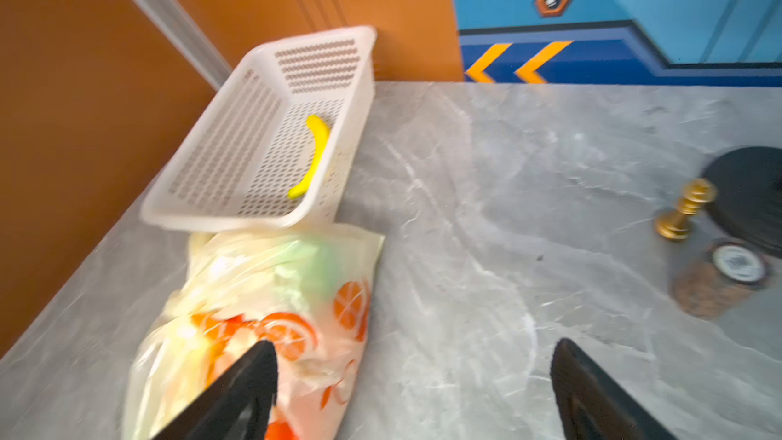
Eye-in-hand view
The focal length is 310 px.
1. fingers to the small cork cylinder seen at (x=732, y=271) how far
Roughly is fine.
Roughly 28 centimetres.
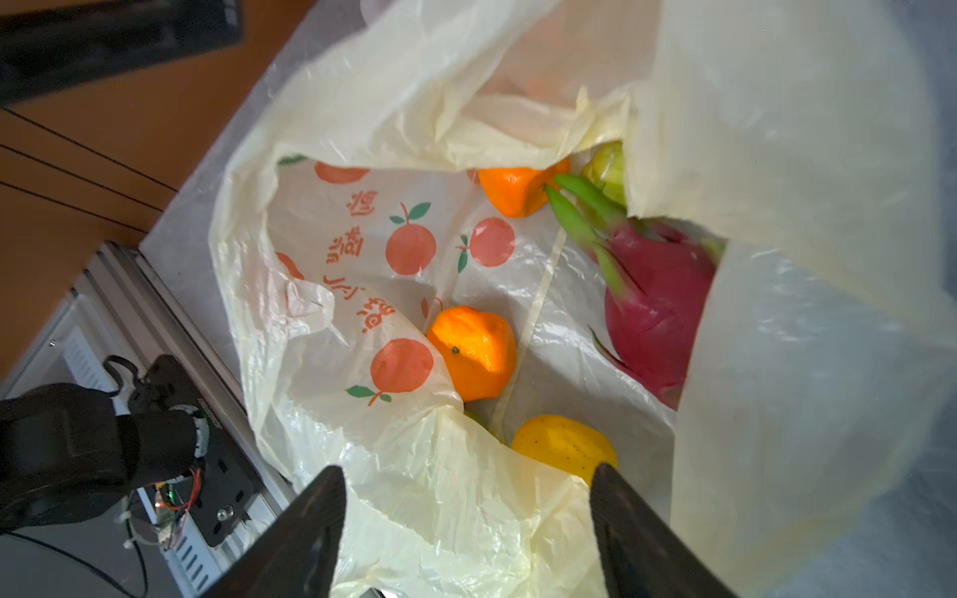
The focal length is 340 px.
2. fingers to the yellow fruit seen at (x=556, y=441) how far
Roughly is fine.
Roughly 13 centimetres.
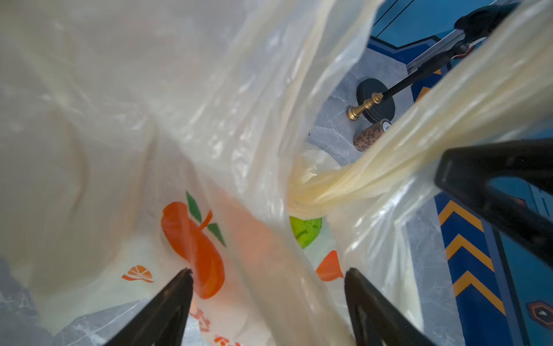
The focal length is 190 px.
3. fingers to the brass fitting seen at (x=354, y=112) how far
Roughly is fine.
Roughly 42 centimetres.
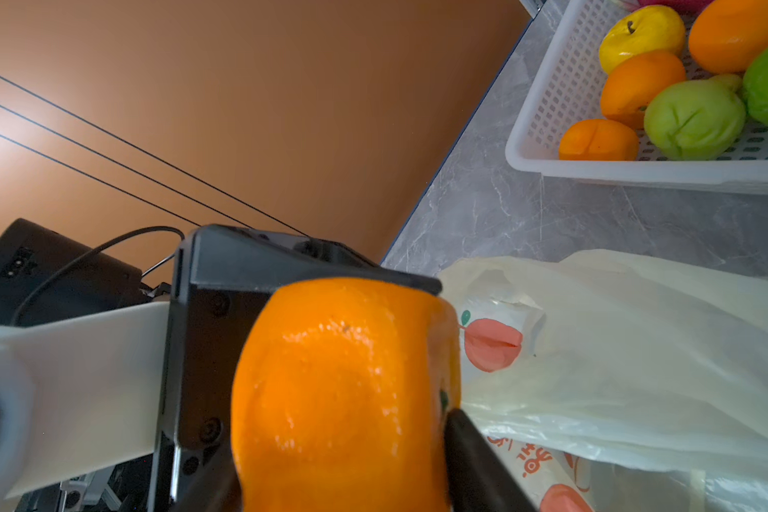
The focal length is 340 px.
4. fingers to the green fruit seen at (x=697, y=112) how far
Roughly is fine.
Roughly 41 centimetres.
